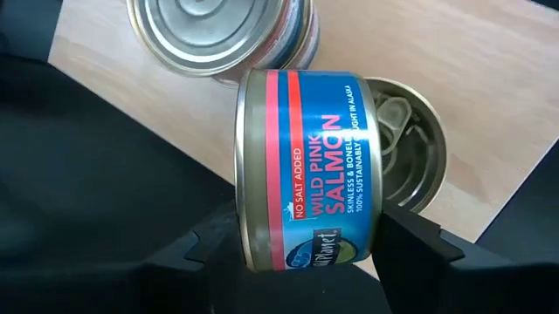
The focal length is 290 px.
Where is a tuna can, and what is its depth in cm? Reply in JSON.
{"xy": [309, 166], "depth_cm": 8.2}
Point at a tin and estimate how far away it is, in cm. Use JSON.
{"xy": [201, 35], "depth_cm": 13.5}
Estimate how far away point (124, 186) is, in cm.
32.9
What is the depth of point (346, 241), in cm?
9.0
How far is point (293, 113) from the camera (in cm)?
8.5
